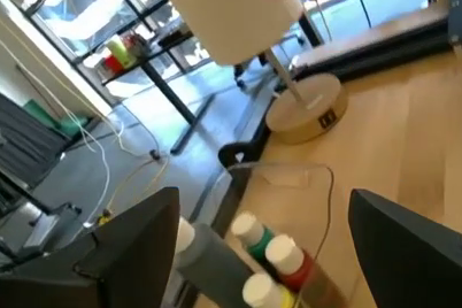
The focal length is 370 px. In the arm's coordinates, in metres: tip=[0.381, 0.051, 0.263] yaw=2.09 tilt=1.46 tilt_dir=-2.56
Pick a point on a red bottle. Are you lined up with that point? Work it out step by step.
Red bottle: at (302, 275)
Spot straight below the gripper: below the image
Gap right in the image ≈ -0.048 m
Gap up in the image ≈ 0.143 m
Image right, in the arm's axes = (cos(yaw), sin(yaw)) = (cos(2.09), sin(2.09)) = (-0.496, 0.868)
Image up, in the arm's axes = (-sin(yaw), cos(yaw)) = (-0.868, -0.496)
Move = gap right · image right + gap up · image up = -0.048 · (-0.496, 0.868) + 0.143 · (-0.868, -0.496) = (-0.100, -0.113) m
Target = tip + move = (0.381, 0.051) + (-0.100, -0.113) = (0.281, -0.062) m
Length of the move = √((-0.100)² + (-0.113)²) = 0.151 m
Lined up (within 0.02 m)? 0.151 ≥ 0.02, so no
